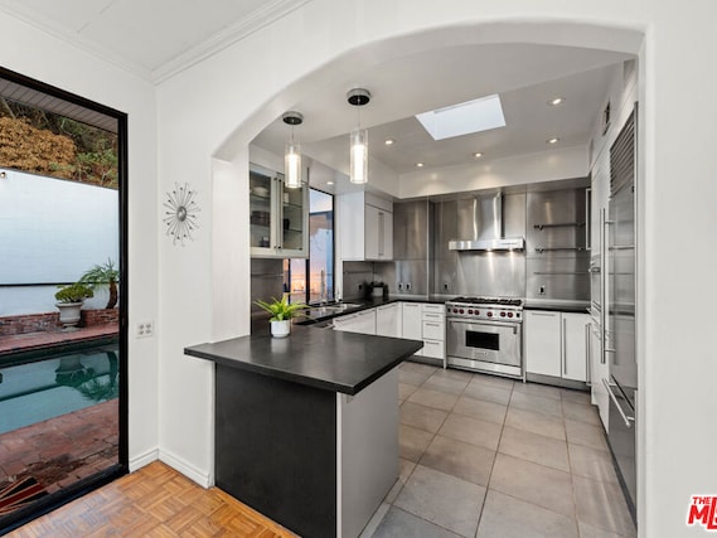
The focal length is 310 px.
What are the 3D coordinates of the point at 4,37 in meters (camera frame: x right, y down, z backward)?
(-1.91, -1.25, -1.57)

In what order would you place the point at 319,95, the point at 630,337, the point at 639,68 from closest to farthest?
the point at 639,68 < the point at 630,337 < the point at 319,95

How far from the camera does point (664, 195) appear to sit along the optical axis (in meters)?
1.02

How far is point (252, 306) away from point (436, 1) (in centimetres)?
266

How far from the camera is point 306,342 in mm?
2123

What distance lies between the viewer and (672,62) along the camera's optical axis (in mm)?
1015

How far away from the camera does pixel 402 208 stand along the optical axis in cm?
543

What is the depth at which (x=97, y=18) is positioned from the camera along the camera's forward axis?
167 centimetres

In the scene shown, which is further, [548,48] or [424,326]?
[424,326]

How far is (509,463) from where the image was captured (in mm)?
2379

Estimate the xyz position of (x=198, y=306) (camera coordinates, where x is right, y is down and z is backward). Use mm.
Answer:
(-1097, 258, -2061)

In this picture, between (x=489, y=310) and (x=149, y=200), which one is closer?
(x=149, y=200)

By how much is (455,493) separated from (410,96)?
2594 mm

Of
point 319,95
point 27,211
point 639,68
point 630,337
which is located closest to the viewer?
point 639,68

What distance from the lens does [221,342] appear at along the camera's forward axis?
6.73 ft

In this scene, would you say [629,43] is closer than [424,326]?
Yes

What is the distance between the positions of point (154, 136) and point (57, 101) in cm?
54

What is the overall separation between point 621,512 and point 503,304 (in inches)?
104

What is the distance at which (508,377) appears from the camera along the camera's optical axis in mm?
4245

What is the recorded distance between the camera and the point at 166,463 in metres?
2.20

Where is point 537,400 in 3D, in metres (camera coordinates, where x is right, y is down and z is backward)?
(1.99, 1.47, -3.58)

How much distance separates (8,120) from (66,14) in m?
2.51

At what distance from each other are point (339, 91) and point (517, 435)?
312 cm
